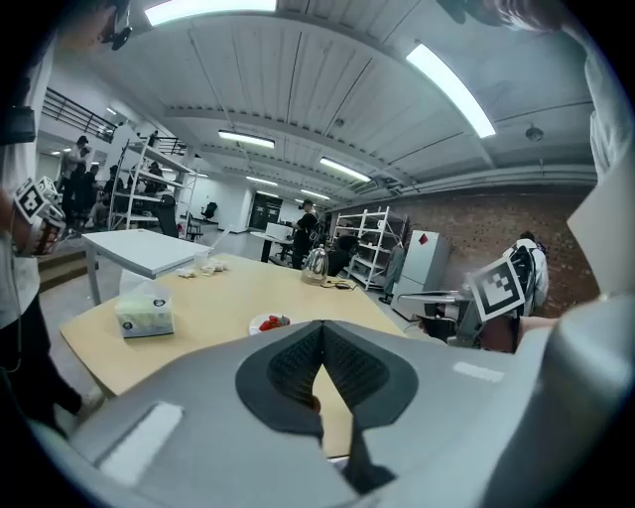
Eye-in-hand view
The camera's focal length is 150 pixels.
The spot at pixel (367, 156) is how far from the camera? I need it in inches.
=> 104.5 inches
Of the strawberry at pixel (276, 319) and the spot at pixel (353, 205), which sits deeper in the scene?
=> the spot at pixel (353, 205)
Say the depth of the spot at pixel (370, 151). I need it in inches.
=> 100.1 inches
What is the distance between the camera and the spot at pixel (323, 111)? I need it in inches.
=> 69.2 inches
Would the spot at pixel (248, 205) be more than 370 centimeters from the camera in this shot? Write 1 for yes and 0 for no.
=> 1
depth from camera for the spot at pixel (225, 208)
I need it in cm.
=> 481.9 centimeters
